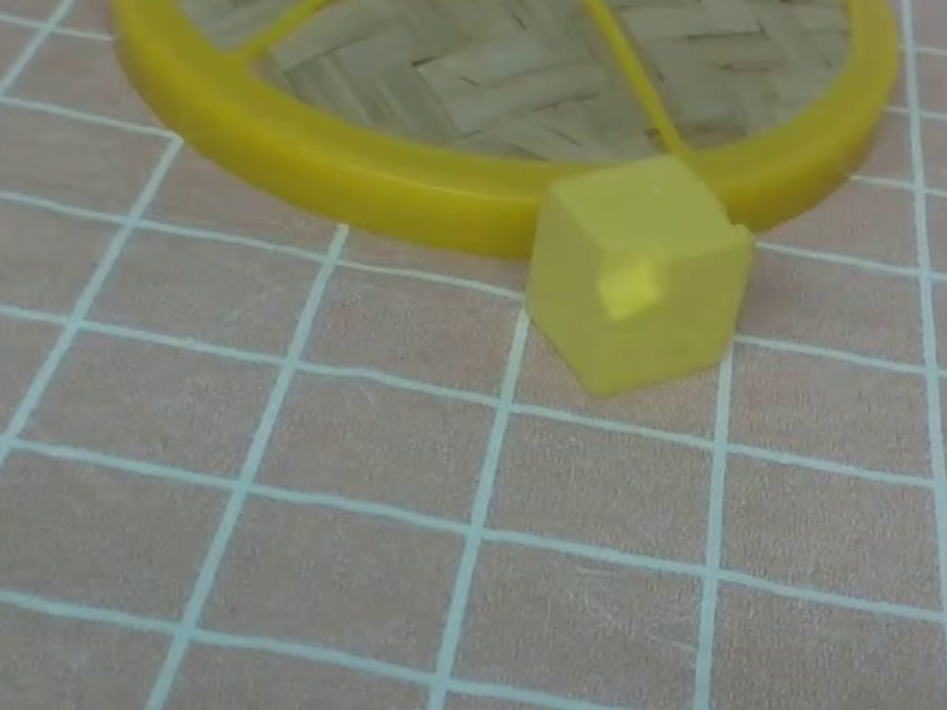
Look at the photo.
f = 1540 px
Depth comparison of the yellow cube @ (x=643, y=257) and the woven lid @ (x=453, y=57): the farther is the woven lid.
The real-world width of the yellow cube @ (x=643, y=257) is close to 5.7 centimetres.
